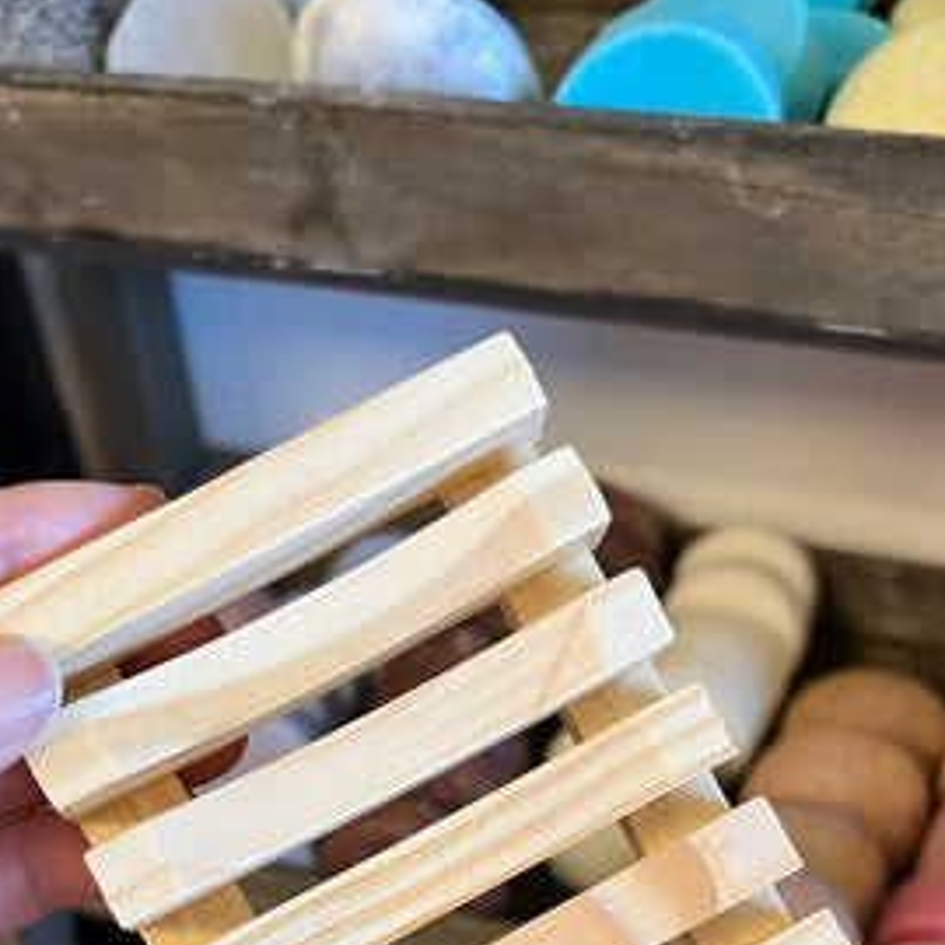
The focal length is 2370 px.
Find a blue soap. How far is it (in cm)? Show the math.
Position in the image: (677, 71)
Endpoints: (572, 68), (775, 75)
Size in the image = √((775 - 572)² + (75 - 68)²) = 203 px
Actual size ≈ 6.2 cm
Distance from the camera = focal length · actual size / size in the image = 2370 · 6.2 / 203 = 72.4 cm
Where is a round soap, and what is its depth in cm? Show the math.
Position in the image: (848, 782)
Endpoints: (764, 750), (925, 813)
Size in the image = √((925 - 764)² + (813 - 750)²) = 173 px
Actual size ≈ 6.3 cm
Distance from the camera = focal length · actual size / size in the image = 2370 · 6.3 / 173 = 86.3 cm
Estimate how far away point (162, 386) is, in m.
1.010
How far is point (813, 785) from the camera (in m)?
0.853
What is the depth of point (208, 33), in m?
0.775
